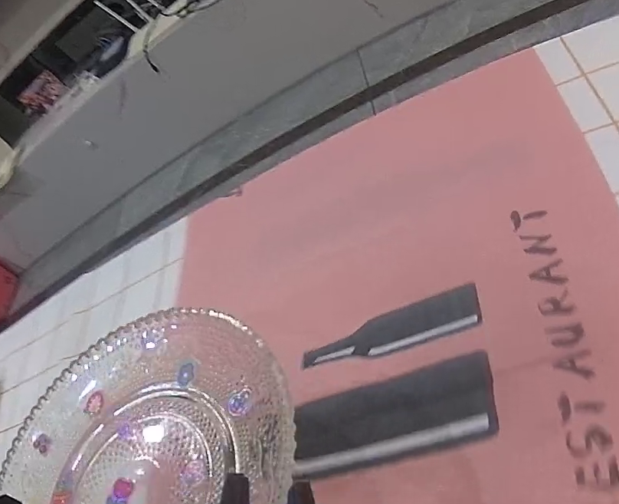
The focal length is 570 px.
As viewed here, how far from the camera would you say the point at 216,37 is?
4.368 ft

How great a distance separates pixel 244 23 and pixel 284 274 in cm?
112.2

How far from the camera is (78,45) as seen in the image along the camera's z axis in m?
1.552

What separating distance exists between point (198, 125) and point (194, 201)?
25.2 centimetres

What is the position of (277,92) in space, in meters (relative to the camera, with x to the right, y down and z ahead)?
(-0.077, -0.415, 1.449)

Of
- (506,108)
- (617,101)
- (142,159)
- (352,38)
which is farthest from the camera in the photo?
(142,159)

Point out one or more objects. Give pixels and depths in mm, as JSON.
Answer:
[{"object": "pink mat", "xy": [432, 209], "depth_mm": 316}]

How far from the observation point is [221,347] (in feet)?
0.602

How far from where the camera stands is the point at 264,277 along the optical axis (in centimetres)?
36.4

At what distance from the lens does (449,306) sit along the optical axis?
0.272 meters

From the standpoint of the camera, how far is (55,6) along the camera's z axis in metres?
1.454

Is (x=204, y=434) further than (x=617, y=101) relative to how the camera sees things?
No

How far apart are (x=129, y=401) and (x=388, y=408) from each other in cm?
12.2

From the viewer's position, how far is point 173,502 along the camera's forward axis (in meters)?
0.162

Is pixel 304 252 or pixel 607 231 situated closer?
pixel 607 231

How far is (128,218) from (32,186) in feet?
1.151

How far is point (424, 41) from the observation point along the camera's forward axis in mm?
1244

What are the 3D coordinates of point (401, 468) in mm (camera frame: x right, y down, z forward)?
(41, 92, 234)
